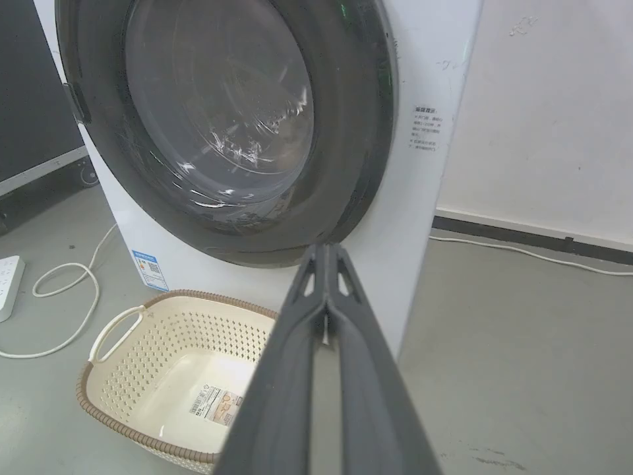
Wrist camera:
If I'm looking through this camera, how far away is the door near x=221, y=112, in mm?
Around 477 mm.
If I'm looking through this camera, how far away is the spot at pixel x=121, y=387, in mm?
Around 534 mm.
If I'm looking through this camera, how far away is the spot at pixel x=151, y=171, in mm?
Around 518 mm.
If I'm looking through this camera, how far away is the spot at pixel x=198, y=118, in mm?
Around 498 mm.
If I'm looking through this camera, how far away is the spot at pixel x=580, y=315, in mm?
Around 736 mm.
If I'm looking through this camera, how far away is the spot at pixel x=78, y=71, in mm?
Around 449 mm.
